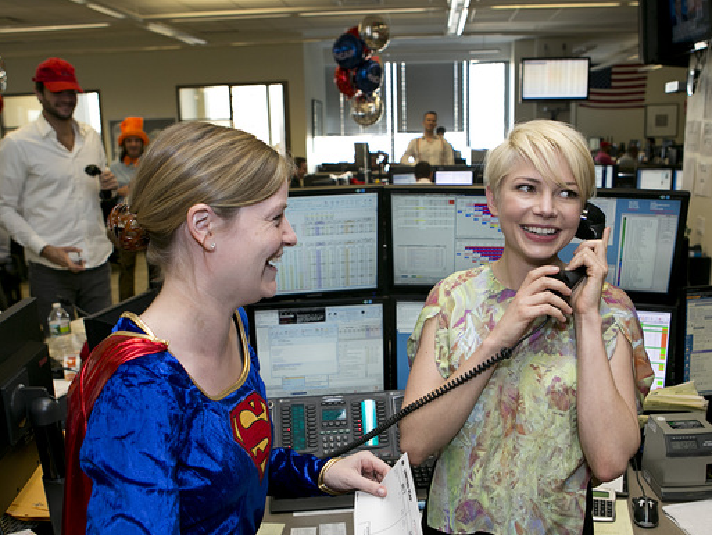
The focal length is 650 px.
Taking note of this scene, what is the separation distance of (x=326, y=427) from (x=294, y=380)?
20cm

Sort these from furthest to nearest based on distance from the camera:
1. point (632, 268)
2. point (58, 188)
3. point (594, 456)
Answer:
point (58, 188) > point (632, 268) > point (594, 456)

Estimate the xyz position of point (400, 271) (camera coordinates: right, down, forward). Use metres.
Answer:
(0.14, 0.01, 2.06)

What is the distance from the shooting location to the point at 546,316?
1.17 meters

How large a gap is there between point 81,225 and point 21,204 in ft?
1.01

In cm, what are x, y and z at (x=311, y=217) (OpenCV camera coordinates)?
(-13, -15, 198)

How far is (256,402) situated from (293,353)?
2.90 ft

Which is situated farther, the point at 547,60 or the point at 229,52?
the point at 229,52

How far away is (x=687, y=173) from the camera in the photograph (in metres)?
4.12

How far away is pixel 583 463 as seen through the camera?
3.95ft

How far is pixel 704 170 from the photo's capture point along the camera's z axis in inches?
150

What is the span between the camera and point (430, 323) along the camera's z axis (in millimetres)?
1312

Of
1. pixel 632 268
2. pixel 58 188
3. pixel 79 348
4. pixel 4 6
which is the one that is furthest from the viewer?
pixel 4 6

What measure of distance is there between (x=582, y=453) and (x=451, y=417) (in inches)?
10.1

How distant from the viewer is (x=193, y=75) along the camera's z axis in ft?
40.6

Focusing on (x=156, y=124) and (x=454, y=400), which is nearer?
(x=454, y=400)

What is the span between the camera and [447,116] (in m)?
15.1

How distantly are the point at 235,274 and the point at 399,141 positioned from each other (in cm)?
1449

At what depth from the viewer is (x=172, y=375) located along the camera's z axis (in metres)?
0.91

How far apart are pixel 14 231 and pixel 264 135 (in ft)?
29.8

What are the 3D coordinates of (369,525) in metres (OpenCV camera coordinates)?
(0.02, 0.42, 1.04)

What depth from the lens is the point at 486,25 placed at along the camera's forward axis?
10.9 meters

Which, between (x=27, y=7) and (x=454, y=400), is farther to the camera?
(x=27, y=7)
